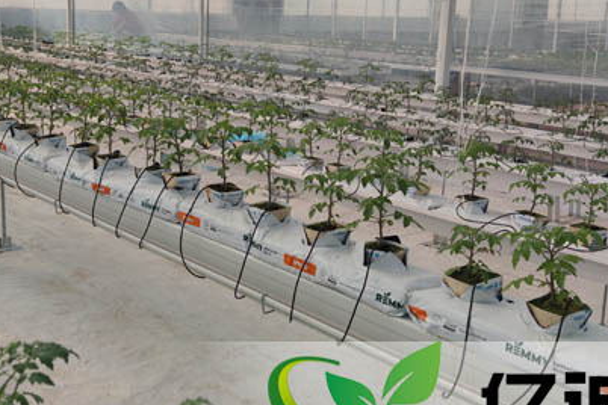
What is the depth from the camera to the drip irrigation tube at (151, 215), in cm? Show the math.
Edge pixels: (155, 184), (143, 247)
Actual span parallel to the image plane ≈ 23.2 cm
Span in the image = sqrt((155 - 143)^2 + (247 - 184)^2) = 64 px
Focal length ≈ 840 px
Depth = focal length * actual span / span in the image = 840 * 23.2 / 64 = 304.5 cm
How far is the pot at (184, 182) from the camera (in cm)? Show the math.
Edge pixels: (164, 181), (200, 181)
Actual span parallel to the image plane ≈ 13.0 cm
Span in the image = 200 - 164 = 36 px
Depth = focal length * actual span / span in the image = 840 * 13.0 / 36 = 303.3 cm
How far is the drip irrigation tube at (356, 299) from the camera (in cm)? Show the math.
Edge pixels: (369, 264), (344, 341)
Actual span parallel to the image plane ≈ 22.1 cm
Span in the image = sqrt((369 - 344)^2 + (341 - 264)^2) = 81 px
Depth = focal length * actual span / span in the image = 840 * 22.1 / 81 = 229.2 cm
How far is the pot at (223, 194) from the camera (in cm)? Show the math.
Edge pixels: (204, 195), (245, 195)
Actual span parallel to the image plane ≈ 14.2 cm
Span in the image = 245 - 204 = 41 px
Depth = focal length * actual span / span in the image = 840 * 14.2 / 41 = 290.9 cm
